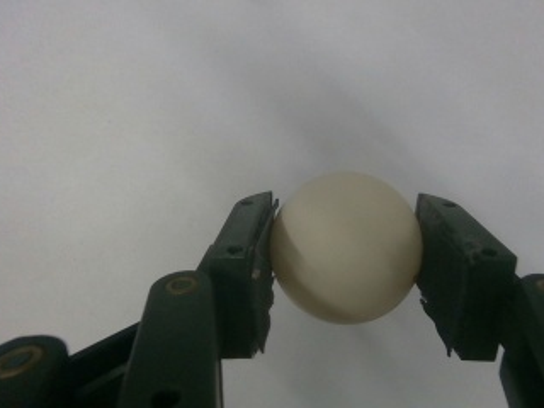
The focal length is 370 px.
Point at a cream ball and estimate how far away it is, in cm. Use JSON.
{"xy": [347, 247], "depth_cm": 8.1}
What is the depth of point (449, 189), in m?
0.187
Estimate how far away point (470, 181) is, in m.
0.189
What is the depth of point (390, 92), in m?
0.191
